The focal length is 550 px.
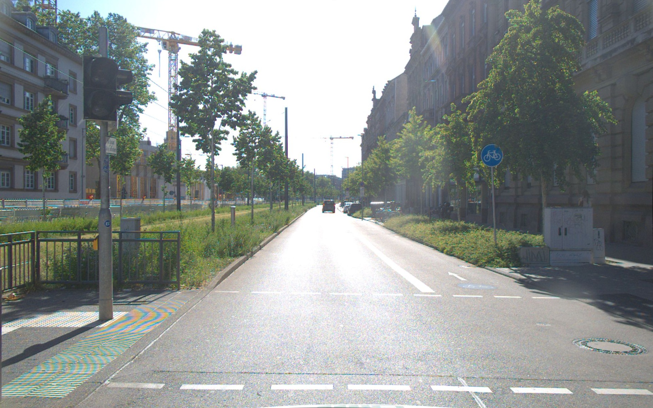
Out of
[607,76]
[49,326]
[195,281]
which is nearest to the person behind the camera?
[49,326]

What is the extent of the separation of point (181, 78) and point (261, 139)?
9438mm

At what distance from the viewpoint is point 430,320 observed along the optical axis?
24.2 feet

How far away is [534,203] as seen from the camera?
2756cm

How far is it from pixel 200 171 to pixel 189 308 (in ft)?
164

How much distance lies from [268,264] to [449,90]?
3686 cm

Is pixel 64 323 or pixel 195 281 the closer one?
pixel 64 323

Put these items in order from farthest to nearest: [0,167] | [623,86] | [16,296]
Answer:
[0,167] > [623,86] > [16,296]

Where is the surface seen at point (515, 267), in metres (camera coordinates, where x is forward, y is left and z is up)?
(13.72, -4.58, -1.58)

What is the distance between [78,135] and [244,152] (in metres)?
36.9

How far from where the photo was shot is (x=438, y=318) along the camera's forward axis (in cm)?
746

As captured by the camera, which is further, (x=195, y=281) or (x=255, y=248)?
(x=255, y=248)

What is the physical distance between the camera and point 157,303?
8.12 meters

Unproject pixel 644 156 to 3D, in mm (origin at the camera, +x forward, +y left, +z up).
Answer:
(18751, -10684, 1453)

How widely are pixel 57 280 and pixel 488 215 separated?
1148 inches

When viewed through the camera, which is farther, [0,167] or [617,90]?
[0,167]

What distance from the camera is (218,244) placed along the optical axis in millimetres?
13912

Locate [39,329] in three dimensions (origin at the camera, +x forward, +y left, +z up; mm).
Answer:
(6423, 3419, -1435)

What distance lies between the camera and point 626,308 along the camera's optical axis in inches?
333

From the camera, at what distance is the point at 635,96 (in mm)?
19112

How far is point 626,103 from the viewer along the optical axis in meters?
19.4

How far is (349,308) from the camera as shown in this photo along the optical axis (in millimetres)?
8196

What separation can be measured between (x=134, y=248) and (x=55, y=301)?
3047 mm
